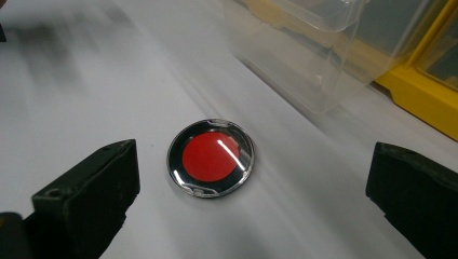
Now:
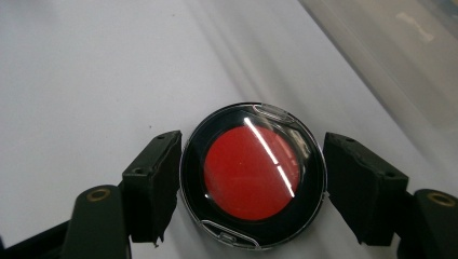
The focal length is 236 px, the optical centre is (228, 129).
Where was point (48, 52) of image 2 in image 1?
[85, 112]
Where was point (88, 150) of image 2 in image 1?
hidden
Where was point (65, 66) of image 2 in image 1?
[96, 118]
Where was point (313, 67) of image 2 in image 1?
[253, 97]
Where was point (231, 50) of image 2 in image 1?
[201, 95]
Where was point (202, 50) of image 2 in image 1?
[182, 97]
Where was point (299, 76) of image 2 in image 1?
[244, 103]
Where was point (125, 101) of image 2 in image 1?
[136, 133]
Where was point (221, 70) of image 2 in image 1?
[195, 107]
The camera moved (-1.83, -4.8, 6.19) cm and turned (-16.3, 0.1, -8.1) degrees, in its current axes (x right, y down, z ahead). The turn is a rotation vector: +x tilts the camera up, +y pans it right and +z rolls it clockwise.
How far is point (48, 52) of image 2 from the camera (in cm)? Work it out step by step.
Match in image 1: (85, 112)
Lens distortion: small
With the camera's turn undone = (85, 112) rotated by (16.3, -0.1, 8.1) degrees = (82, 19)
Parallax in x = 82 - 48 = 34 px
Pixels from centre = 82 - 228 = -146 px
Depth = (focal length · move right - pixels from centre · move ahead) / parallax = (236 · (-1.83) - (-146) · 6.19) / 34 = (-431.88 - (-903.74)) / 34 = 471.86 / 34 = 13.9 cm
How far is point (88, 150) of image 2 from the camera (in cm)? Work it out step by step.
Match in image 1: hidden, so can't triangulate
Depth ≈ 11.7 cm
